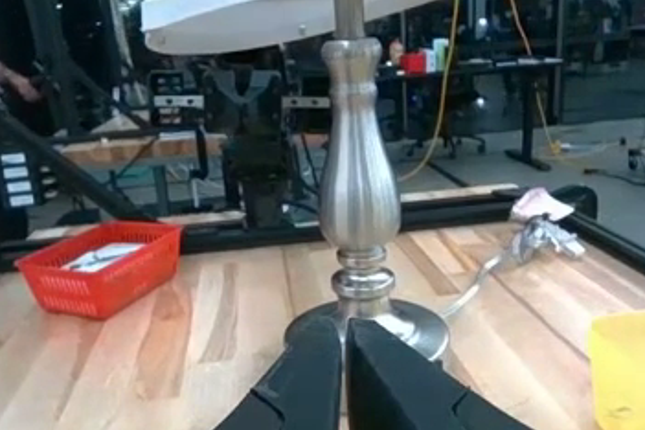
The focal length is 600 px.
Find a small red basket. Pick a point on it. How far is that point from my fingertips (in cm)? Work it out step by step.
Where the fingertips would meet: at (355, 353), depth ≈ 10.9 cm
Small red basket: at (87, 294), depth ≈ 57.9 cm
Forward = object depth - fingertip depth = 57.9 - 10.9 = 47.0 cm
Right of the fingertips ≈ -21.4 cm
Down from the fingertips ≈ 2.4 cm
Distance = √(forward² + right² + down²) = √(47.0² + (-21.4)² + 2.4²) = 51.7 cm
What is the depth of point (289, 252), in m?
0.744
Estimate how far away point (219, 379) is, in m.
0.473
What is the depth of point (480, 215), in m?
0.794
